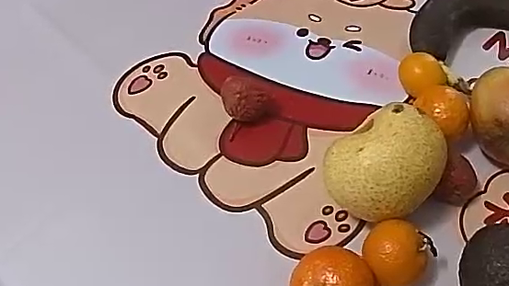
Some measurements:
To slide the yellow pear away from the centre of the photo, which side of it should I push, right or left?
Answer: left
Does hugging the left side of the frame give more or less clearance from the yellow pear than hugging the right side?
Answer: more
